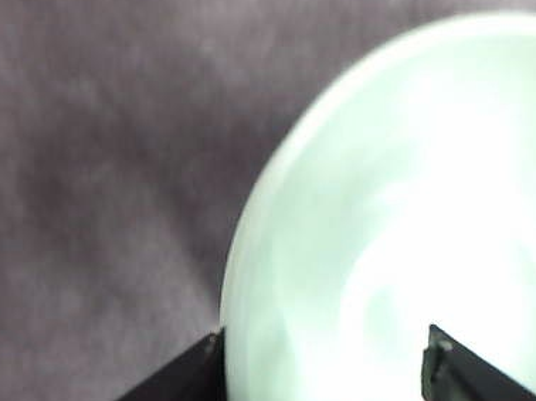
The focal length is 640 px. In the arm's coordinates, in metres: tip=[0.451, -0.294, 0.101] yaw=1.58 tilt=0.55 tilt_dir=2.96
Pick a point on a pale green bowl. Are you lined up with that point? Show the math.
Pale green bowl: at (508, 182)
Where the gripper would land: (309, 344)
Error right in the image ≈ 0.061 m
Error up in the image ≈ 0.047 m
Image right, in the arm's axes = (cos(yaw), sin(yaw)) = (cos(1.58), sin(1.58)) = (-0.009, 1.000)
Image up, in the arm's axes = (-sin(yaw), cos(yaw)) = (-1.000, -0.009)
Move = error right × image right + error up × image up = 0.061 × (-0.009, 1.000) + 0.047 × (-1.000, -0.009) = (-0.048, 0.061) m
Goal = tip + move = (0.451, -0.294) + (-0.048, 0.061) = (0.403, -0.233) m
Distance to move = √((-0.048)² + 0.061²) = 0.078 m
Lined up (within 0.02 m)? 0.078 ≥ 0.02, so no
